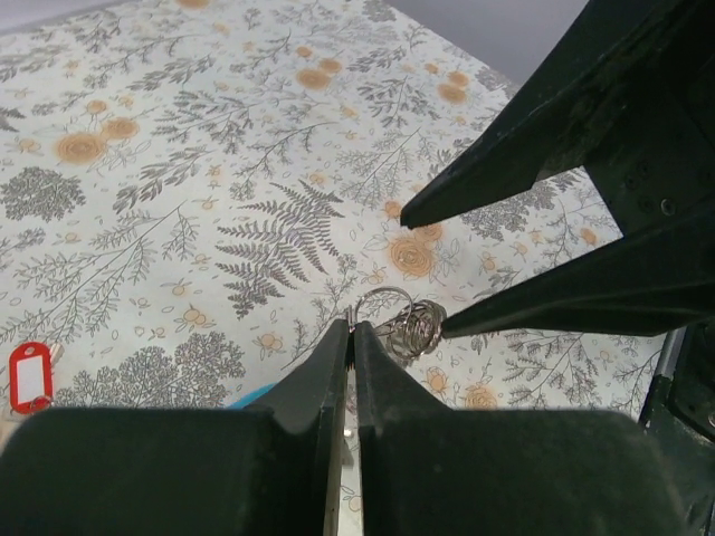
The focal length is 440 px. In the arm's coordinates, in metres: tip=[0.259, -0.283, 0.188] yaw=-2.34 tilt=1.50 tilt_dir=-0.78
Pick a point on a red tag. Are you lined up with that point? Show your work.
Red tag: pixel (30, 360)
Going straight down, the gripper lands at: (292, 452)
Gap right in the picture ≈ -0.174 m
Gap up in the picture ≈ 0.046 m
Picture right, in the arm's axes = (cos(yaw), sin(yaw)) = (cos(-2.34), sin(-2.34)) = (-0.696, -0.718)
Picture up, in the arm's axes = (-sin(yaw), cos(yaw)) = (0.718, -0.696)
Move = gap right × picture right + gap up × picture up = -0.174 × (-0.696, -0.718) + 0.046 × (0.718, -0.696) = (0.154, 0.093) m
Target = tip + move = (0.259, -0.283) + (0.154, 0.093) = (0.413, -0.190) m
Length of the move = √(0.154² + 0.093²) = 0.180 m
Lined up (within 0.02 m)? 0.180 ≥ 0.02, so no
